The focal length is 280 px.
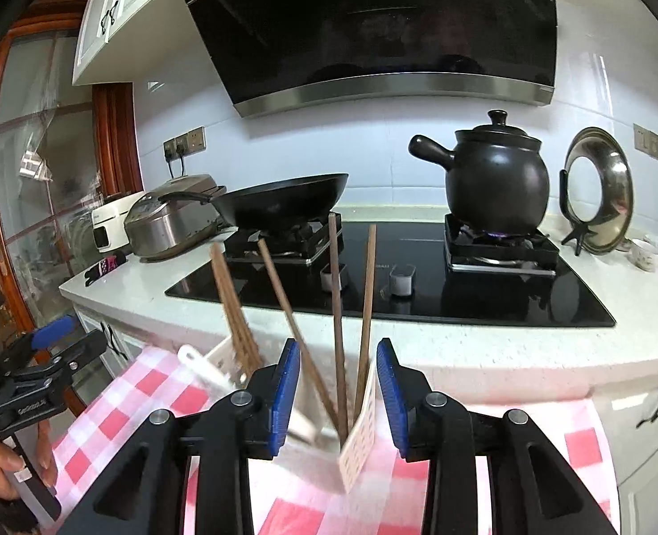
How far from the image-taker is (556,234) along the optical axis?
22.64 inches

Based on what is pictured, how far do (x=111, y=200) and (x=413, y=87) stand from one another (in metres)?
1.128

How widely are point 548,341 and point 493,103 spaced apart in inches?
26.37

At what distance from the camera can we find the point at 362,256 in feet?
1.749

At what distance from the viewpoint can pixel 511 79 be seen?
17.45 inches

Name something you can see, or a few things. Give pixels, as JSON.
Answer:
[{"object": "chopsticks", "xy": [335, 298]}]

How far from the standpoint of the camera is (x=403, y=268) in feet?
1.253

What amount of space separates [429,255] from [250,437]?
49.8 centimetres

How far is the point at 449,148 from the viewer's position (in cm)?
67.5

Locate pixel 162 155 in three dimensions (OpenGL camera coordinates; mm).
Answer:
(-747, 511, -996)

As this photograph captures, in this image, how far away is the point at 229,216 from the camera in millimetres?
528

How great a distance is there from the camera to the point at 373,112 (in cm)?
70.1

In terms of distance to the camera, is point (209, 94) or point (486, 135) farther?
point (209, 94)

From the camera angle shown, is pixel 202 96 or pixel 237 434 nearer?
pixel 237 434

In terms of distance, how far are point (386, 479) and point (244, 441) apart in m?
0.252

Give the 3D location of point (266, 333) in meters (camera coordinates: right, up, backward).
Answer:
(-0.064, -0.066, -0.269)

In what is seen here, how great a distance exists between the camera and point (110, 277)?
26.15 inches

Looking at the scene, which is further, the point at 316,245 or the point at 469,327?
the point at 316,245
